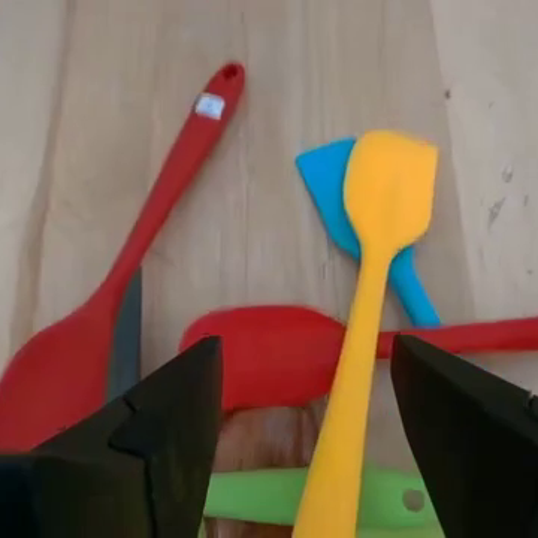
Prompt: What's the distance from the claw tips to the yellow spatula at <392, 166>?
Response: 129 mm.

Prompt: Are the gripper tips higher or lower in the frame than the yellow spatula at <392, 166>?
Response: Lower.

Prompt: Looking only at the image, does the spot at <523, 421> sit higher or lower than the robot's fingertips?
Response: Lower.

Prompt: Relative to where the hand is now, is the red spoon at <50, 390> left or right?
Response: Left.

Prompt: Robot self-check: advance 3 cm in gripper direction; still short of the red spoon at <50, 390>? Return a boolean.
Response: True

